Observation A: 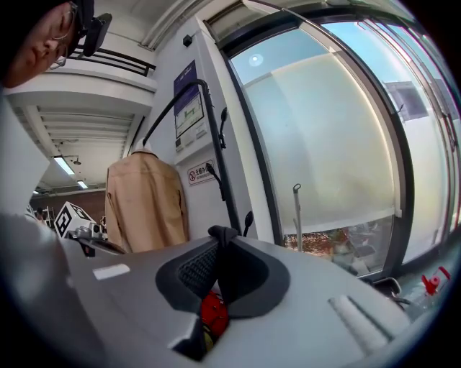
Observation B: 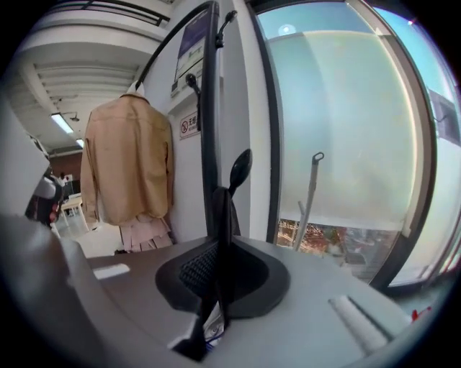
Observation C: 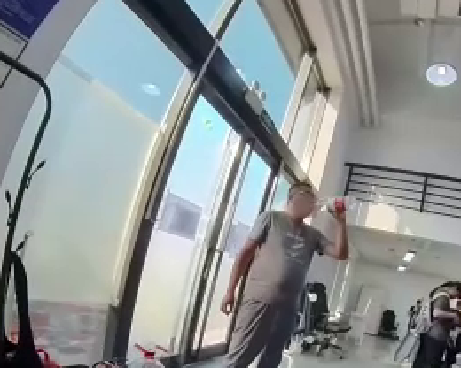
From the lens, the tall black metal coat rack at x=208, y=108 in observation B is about 115 millimeters away.
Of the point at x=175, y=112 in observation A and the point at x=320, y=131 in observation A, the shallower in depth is the point at x=320, y=131 in observation A.
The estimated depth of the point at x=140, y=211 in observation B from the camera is 535 millimeters.
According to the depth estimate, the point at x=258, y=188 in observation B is 376 millimeters from the camera.
